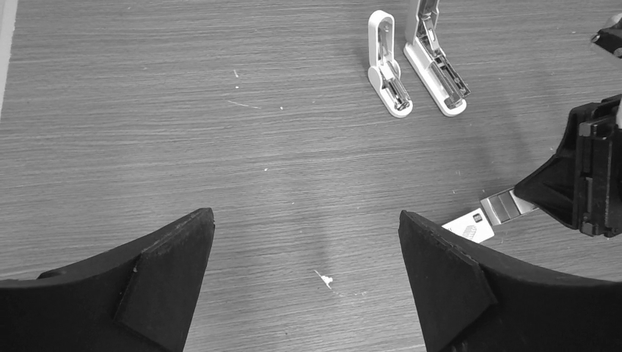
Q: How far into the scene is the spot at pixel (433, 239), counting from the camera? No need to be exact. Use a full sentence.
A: The z-distance from the camera to the spot at pixel (433, 239) is 11 centimetres.
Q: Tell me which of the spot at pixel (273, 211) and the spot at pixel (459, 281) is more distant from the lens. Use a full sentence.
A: Between the spot at pixel (273, 211) and the spot at pixel (459, 281), the object deeper in the scene is the spot at pixel (273, 211).
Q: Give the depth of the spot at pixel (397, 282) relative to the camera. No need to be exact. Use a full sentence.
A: The z-distance from the camera to the spot at pixel (397, 282) is 31 centimetres.
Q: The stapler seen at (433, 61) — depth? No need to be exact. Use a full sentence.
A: In camera coordinates, the stapler seen at (433, 61) has a depth of 35 centimetres.
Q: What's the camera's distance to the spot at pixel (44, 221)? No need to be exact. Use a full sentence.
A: Measured from the camera, the spot at pixel (44, 221) is 30 centimetres away.
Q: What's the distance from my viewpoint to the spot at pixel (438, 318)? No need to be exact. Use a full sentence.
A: The spot at pixel (438, 318) is at a depth of 10 centimetres.
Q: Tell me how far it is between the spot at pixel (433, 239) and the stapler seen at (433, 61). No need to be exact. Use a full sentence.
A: In the real scene, the spot at pixel (433, 239) and the stapler seen at (433, 61) are separated by 31 centimetres, point to point.
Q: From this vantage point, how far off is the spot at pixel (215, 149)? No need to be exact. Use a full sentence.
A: The spot at pixel (215, 149) sits 33 centimetres from the camera.
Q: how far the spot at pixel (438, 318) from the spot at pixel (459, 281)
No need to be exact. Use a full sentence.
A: In the real scene, the spot at pixel (438, 318) and the spot at pixel (459, 281) are separated by 2 centimetres, point to point.
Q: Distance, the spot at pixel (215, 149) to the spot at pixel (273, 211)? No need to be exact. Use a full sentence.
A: From the spot at pixel (215, 149) to the spot at pixel (273, 211) it is 9 centimetres.
